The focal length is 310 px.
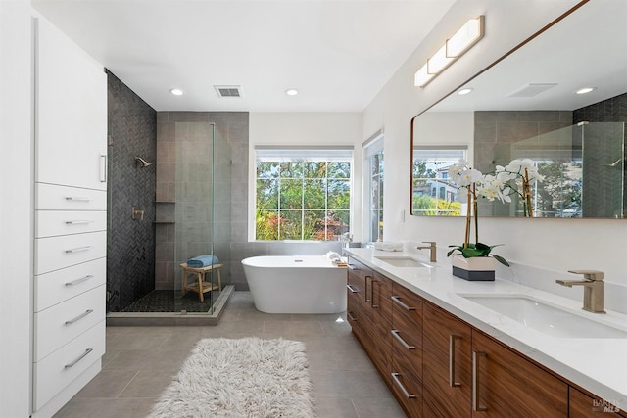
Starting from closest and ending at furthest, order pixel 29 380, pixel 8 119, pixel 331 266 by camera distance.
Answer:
1. pixel 8 119
2. pixel 29 380
3. pixel 331 266

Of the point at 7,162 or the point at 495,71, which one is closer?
the point at 7,162

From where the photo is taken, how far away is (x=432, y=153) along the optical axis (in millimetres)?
2328

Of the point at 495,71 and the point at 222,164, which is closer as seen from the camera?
the point at 495,71

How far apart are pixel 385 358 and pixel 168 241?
138 inches

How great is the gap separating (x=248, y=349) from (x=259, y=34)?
250 cm

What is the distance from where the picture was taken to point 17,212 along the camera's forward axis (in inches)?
52.6

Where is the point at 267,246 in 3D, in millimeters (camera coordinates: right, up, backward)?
(-637, -520, -4332)

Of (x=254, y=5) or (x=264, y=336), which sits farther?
(x=264, y=336)

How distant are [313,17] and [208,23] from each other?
0.79 meters

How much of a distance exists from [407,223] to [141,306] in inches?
119

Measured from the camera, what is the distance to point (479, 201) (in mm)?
1807

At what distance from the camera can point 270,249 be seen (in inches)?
170

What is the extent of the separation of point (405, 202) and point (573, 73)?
170 cm

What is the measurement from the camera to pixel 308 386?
198cm

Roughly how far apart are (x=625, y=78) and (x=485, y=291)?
0.92 metres

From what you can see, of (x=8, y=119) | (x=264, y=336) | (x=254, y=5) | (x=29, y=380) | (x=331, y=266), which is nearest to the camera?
(x=8, y=119)

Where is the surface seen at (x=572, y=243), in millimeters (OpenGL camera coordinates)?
(1051, -139, -1257)

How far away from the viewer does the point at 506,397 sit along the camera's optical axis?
2.85 feet

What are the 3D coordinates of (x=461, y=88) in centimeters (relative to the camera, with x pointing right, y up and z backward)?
(94, 76, -196)

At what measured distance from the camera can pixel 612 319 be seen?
3.26ft

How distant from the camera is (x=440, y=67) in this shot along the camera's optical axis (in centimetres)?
216

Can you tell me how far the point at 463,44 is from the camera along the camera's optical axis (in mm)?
1896
